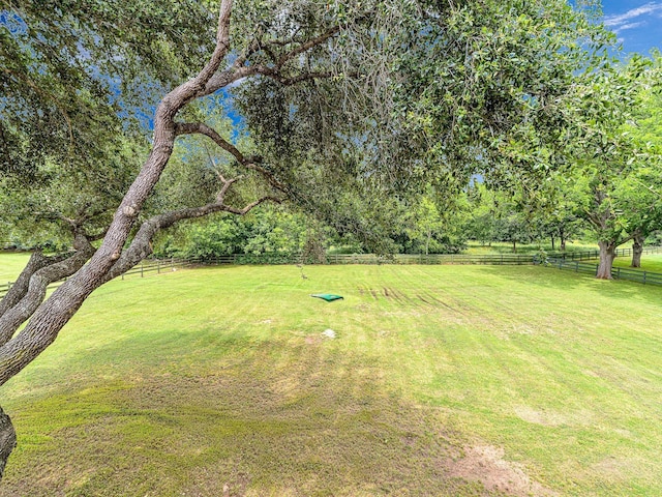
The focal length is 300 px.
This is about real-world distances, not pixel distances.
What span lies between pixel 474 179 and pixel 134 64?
5.33 meters

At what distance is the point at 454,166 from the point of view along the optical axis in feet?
9.36

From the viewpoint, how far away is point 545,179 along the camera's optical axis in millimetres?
2064

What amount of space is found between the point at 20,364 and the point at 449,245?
120ft

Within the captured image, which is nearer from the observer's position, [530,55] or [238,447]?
[530,55]

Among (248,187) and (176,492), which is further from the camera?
(248,187)

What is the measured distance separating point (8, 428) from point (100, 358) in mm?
6280

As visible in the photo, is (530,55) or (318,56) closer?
(530,55)

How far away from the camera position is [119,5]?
12.1 ft

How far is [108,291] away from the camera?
49.4 feet

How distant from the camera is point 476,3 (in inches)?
101

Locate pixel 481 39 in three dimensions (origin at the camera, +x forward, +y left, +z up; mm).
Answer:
(2348, -1185, 1641)

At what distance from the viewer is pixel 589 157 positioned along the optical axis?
2191mm

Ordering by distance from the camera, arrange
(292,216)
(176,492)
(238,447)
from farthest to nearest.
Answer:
1. (292,216)
2. (238,447)
3. (176,492)

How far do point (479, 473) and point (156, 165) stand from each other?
5616mm

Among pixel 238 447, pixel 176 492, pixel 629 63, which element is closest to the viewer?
pixel 629 63

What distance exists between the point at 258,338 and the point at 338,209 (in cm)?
569

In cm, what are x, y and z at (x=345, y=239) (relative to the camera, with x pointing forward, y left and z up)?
(491, -25, 14)

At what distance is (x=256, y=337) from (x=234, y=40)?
7.64 m

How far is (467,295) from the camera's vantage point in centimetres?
1486

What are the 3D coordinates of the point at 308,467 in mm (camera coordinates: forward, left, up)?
(4188, 312, -3072)

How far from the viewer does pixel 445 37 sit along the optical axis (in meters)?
2.74

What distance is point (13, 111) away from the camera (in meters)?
4.36
